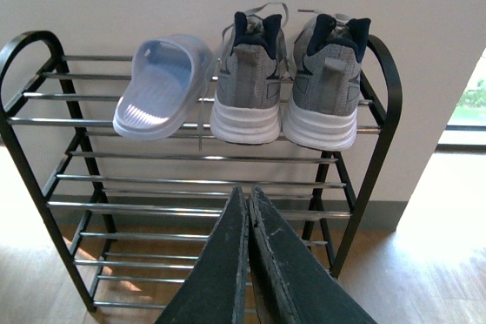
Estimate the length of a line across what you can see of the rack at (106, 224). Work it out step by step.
True span ≈ 45.0 cm
Edge pixels: (19, 171), (377, 176)
Apparent span = √((377 − 19)² + (176 − 171)²) = 358 px
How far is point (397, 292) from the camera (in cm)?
72.7
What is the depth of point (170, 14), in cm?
50.6
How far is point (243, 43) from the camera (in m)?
0.29
